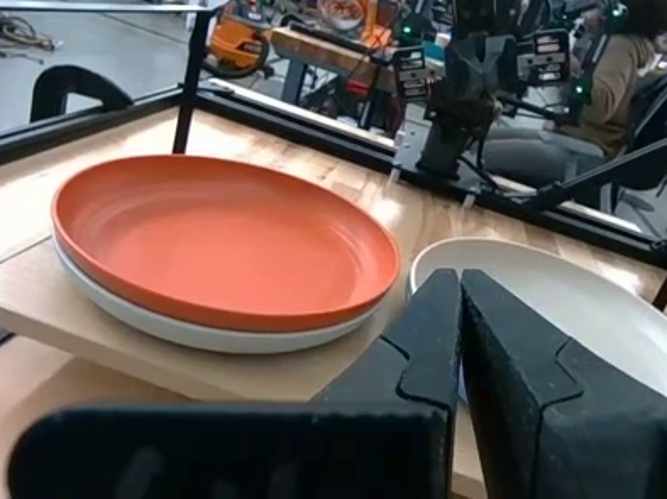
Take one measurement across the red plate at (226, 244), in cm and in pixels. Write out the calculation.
Physical span ~ 18.7 cm
Opposite edges: (53, 216), (396, 273)
Span in pixels = sqrt((396 - 53)**2 + (273 - 216)**2) = 348 px
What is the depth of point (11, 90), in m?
2.693
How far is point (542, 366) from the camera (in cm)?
6.7
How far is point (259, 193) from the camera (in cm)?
41.4
